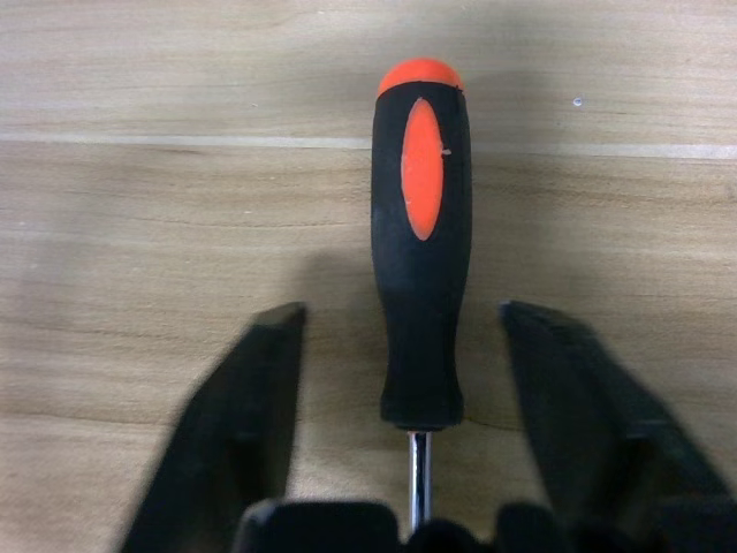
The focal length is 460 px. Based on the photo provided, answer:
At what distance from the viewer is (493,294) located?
12.1 centimetres

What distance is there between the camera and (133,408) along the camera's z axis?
0.118 meters

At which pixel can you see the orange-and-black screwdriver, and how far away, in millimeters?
(422, 230), 104 millimeters

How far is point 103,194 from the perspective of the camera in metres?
0.138

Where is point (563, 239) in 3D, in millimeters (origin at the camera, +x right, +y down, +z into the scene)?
(54, -11, 125)

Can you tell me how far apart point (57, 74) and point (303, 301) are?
12.1 cm

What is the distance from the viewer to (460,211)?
106 millimetres

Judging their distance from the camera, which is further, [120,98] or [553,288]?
[120,98]

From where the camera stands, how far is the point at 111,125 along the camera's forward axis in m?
0.146

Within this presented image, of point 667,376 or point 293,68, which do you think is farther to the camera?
point 293,68

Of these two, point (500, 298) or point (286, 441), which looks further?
point (500, 298)

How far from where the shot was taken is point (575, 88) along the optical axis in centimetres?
14.0

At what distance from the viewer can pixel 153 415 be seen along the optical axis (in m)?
0.117

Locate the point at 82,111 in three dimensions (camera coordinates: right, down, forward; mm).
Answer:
(-95, -56, 148)

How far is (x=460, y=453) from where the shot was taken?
10.8 centimetres

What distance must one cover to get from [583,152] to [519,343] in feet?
0.220

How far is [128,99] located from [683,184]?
0.175 m

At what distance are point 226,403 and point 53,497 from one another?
0.264 feet
